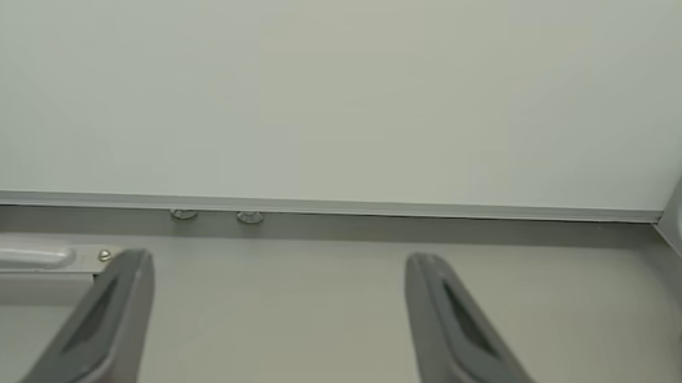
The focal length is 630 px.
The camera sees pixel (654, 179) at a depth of 889 mm.
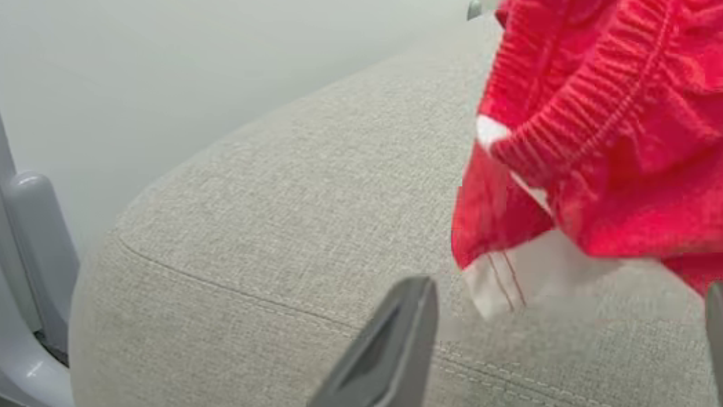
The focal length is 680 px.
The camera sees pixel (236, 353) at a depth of 389 mm.
